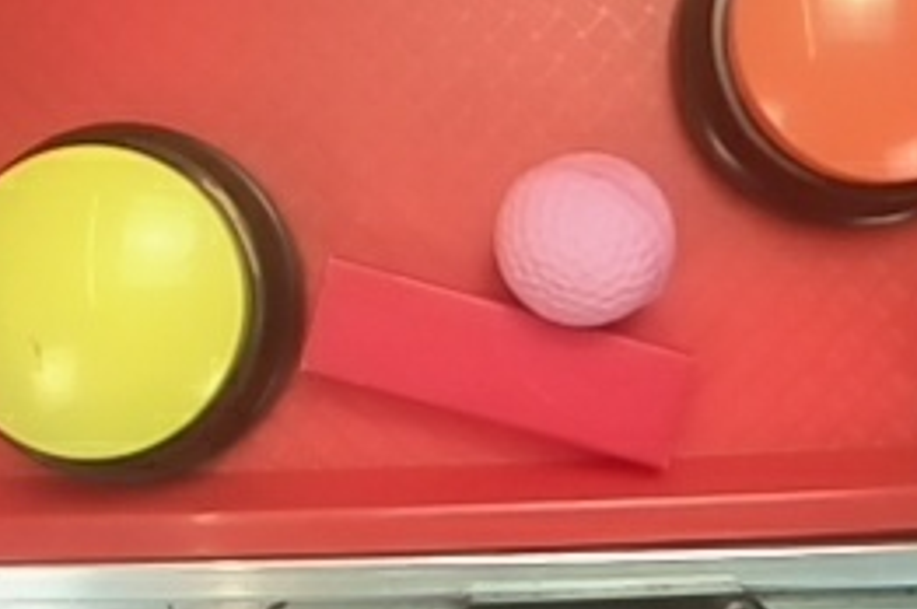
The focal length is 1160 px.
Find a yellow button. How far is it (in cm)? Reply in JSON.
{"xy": [96, 299], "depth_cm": 25.8}
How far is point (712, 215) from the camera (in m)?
0.29
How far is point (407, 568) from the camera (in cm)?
28.4
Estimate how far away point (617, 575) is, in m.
0.28
